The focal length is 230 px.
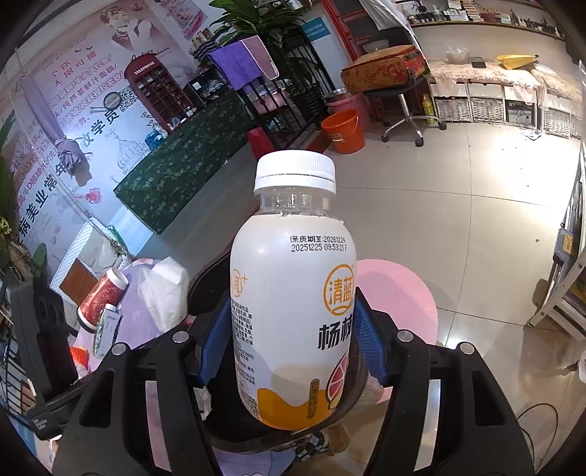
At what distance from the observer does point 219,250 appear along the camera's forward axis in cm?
130.2

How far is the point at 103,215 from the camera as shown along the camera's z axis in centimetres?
193.7

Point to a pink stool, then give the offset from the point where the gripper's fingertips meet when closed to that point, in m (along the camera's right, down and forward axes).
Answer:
(396, 293), offset (0.235, 0.095, 0.348)

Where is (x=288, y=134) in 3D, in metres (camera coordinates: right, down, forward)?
(-0.044, -0.771, 1.583)

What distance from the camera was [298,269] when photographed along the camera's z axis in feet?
0.283

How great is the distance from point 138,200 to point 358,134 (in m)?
2.174

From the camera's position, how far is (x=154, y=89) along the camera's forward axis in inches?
77.02

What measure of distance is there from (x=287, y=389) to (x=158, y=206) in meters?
2.503

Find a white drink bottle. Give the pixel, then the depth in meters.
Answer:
[293, 293], 0.086 meters

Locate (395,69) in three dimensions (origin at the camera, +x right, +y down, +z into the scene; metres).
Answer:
(0.557, -0.929, 0.902)

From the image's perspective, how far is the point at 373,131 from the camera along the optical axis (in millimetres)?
1611

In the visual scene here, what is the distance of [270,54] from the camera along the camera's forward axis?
128.4cm

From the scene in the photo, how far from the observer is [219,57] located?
39.24 inches

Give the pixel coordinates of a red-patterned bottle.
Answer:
(103, 297)

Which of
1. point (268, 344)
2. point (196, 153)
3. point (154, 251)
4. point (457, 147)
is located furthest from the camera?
point (196, 153)

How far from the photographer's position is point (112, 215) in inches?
79.73

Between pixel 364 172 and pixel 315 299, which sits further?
pixel 364 172

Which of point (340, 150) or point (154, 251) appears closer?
point (340, 150)

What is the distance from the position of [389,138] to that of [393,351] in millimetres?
1703

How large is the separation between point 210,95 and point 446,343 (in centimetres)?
319.4
